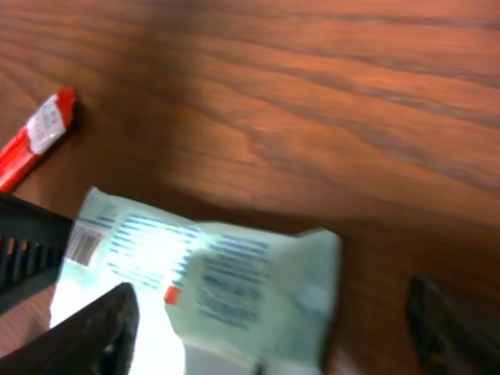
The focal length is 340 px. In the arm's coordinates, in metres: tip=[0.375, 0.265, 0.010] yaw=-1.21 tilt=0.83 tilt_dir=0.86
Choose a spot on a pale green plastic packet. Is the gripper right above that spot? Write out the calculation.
Pale green plastic packet: at (232, 281)
Spot straight below the gripper: (265, 310)
Offset right in the picture ~ -0.010 m
Offset up in the picture ~ 0.008 m
Picture right, in the arm's axes = (cos(yaw), sin(yaw)) = (cos(-1.21), sin(-1.21)) = (0.353, -0.936)
Picture up, in the arm's axes = (-sin(yaw), cos(yaw)) = (0.936, 0.353)
Move = offset right * picture right + offset up * picture up = -0.010 * (0.353, -0.936) + 0.008 * (0.936, 0.353) = (0.004, 0.012) m
New position = tip + move = (0.375, 0.265) + (0.004, 0.012) = (0.379, 0.277) m
Distance to move = sqrt(0.004**2 + 0.012**2) = 0.013 m
Lined up (within 0.02 m)? 0.013 < 0.02, so yes
